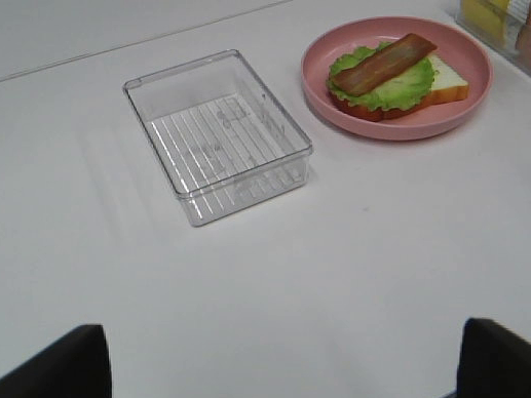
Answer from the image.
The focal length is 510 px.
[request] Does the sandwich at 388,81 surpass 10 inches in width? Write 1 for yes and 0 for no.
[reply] 0
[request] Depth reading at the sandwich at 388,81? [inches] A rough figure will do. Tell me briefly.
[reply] About 22 inches from the camera.
